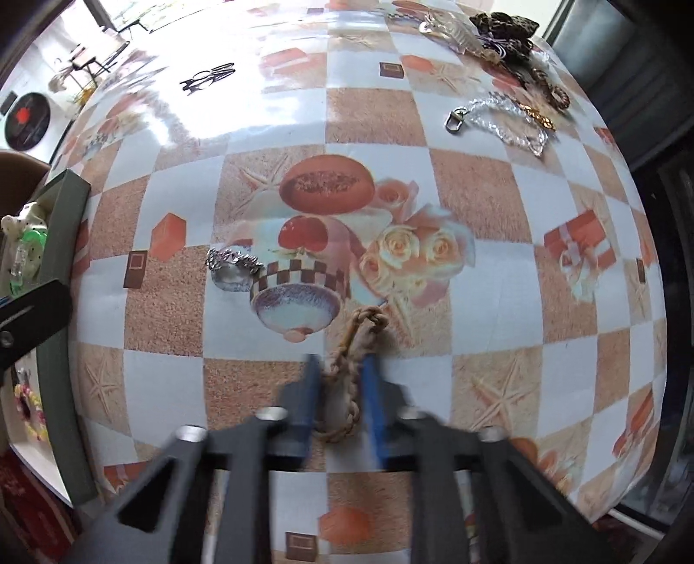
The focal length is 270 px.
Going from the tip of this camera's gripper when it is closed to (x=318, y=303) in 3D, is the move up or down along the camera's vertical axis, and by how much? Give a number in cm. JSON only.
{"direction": "up", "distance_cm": 3.3}

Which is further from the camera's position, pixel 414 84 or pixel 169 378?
pixel 414 84

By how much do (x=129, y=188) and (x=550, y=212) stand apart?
0.320 metres

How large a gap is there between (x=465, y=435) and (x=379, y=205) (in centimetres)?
12.0

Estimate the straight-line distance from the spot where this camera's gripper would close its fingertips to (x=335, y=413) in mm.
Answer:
23

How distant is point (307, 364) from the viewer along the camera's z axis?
113 mm

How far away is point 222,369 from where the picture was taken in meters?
0.128

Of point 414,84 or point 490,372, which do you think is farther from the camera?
point 414,84

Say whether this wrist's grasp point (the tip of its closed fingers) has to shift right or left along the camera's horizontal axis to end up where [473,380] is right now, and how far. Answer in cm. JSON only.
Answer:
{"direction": "right", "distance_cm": 7.1}

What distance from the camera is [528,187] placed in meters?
0.145

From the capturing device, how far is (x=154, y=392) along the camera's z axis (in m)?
0.126

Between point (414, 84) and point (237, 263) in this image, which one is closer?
point (237, 263)

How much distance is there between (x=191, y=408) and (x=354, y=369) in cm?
9.6

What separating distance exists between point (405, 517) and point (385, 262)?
0.492 ft

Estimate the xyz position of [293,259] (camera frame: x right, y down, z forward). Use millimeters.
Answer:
(-24, -19, 137)

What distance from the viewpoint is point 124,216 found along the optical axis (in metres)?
0.145

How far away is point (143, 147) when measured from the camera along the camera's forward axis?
6.13 inches

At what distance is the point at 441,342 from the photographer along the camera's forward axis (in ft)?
0.427

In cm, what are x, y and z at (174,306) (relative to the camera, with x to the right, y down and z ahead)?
(-9.6, 0.6, 13.4)

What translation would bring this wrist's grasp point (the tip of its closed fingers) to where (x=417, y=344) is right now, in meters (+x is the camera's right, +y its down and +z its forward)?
(0.038, -0.012, 0.001)

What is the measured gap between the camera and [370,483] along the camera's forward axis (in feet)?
0.389

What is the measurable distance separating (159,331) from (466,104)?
275 mm

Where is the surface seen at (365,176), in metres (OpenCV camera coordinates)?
(0.015, -0.070, 0.145)

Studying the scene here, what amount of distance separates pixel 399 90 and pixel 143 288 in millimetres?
231

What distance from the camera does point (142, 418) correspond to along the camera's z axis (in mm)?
123
